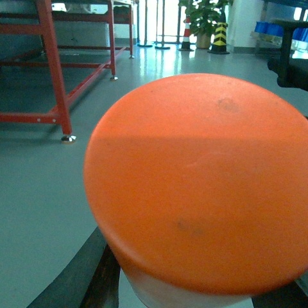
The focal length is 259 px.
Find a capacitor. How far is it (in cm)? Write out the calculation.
Pixel: (212, 179)
Edges: (159, 79), (266, 291)
Size in the image = √((266 − 159)² + (291 − 79)²) = 237 px
Physical size ≈ 6.1 cm
Depth = focal length × physical size / size in the image = 259 × 6.1 / 237 = 6.7 cm
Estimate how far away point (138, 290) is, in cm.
7.2
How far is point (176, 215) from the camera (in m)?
0.06
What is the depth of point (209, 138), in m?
0.07
